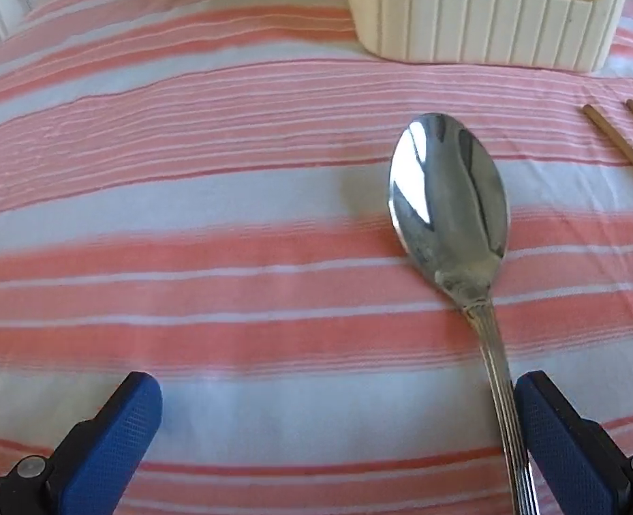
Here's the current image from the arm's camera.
Range to the spot at (473,415)? I need it in centimeters. A rough figure will do.
Answer:
10 centimeters
What's the depth of the spot at (409,164) in this frame? I need it in centimeters. A rough figure will do.
Answer:
13 centimeters
What's the range from the camera to the spot at (441,78)? I need it in centimeters. A rough figure will do.
Answer:
19 centimeters
Distance of the spot at (183,227) from camera < 30 centimeters? Yes or no?
Answer:
yes
Along the viewing direction, how far away is the spot at (82,310)? I need it in centimeters. A rough figure will do.
Answer:
13 centimeters
Give the range difference of the spot at (391,17) relative to the spot at (433,117). I need it in centimeters. A rough figure will do.
Answer:
5 centimeters
Can you estimate how far the spot at (473,415) is from the spot at (433,117)? I need it in centimeters. A rough figure will do.
Answer:
10 centimeters
